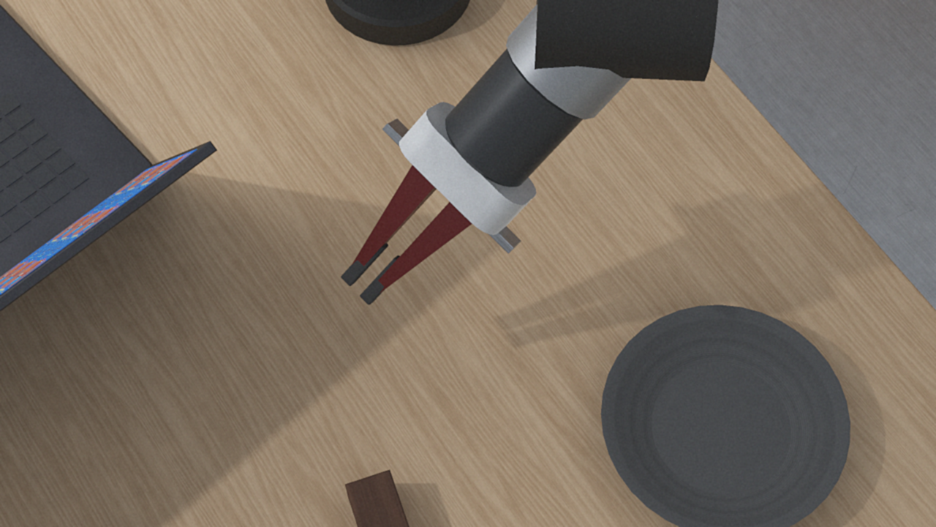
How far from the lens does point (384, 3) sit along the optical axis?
1271 millimetres

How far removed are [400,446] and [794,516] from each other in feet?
0.957

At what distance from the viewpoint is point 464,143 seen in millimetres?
987

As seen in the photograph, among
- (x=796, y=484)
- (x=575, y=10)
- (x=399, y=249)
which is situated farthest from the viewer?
(x=399, y=249)

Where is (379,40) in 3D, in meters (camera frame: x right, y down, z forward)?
(-0.075, -0.189, 1.285)

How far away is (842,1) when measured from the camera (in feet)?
7.602

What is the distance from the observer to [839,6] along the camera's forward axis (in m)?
2.313

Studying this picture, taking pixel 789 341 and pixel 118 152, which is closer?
pixel 789 341

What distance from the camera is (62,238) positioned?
1.102 meters

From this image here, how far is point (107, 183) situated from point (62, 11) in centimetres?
18.8

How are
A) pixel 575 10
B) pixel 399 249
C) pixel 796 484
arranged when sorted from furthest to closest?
pixel 399 249 > pixel 796 484 > pixel 575 10

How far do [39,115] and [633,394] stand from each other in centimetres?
53.9

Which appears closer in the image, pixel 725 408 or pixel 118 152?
pixel 725 408

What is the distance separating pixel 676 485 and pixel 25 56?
646 millimetres

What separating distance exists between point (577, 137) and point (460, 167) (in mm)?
276

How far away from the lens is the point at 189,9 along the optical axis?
51.62 inches

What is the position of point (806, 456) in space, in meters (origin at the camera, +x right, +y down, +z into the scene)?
(0.250, 0.142, 1.118)

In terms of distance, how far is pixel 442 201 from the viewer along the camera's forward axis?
1.226 m

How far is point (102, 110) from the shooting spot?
4.151ft

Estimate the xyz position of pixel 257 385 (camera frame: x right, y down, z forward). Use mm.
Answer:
(-160, 93, 1155)

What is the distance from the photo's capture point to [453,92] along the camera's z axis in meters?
1.272

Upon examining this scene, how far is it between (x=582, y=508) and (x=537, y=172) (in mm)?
285
